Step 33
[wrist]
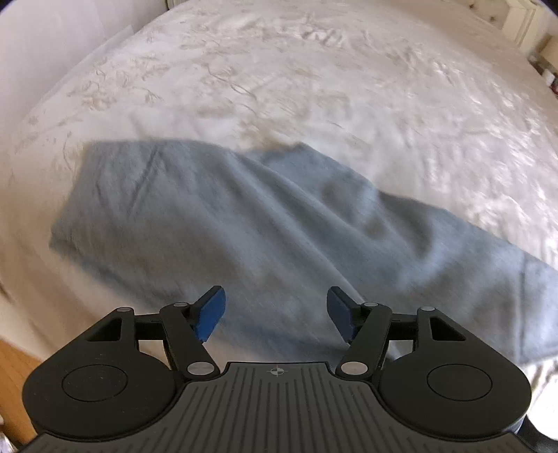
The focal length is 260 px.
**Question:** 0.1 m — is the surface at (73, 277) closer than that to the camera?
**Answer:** Nope.

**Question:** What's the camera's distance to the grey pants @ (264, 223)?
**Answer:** 0.270 m.

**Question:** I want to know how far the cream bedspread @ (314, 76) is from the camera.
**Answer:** 0.387 m.

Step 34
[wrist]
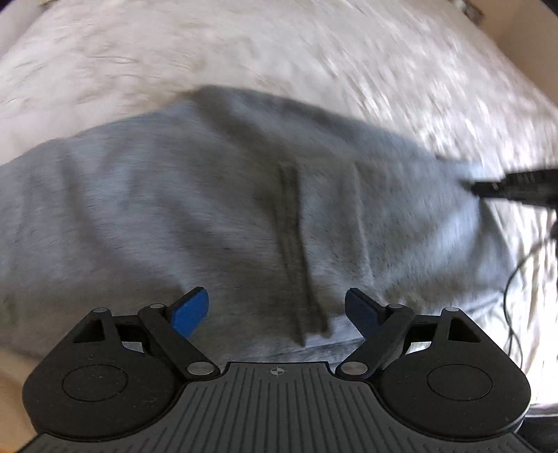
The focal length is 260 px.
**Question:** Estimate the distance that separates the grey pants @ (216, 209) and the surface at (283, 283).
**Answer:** 0.071 m.

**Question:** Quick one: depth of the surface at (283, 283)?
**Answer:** 0.179 m.

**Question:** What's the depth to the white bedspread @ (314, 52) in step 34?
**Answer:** 0.285 m.

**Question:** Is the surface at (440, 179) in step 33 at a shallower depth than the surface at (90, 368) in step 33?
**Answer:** Nope.

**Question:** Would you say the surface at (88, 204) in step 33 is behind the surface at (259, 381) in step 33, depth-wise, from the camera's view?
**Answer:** Yep.

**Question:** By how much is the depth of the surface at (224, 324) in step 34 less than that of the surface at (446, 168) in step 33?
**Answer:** 0.157 m.

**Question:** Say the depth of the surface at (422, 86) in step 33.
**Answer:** 0.402 m.

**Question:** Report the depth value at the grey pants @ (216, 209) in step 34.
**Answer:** 0.186 m.

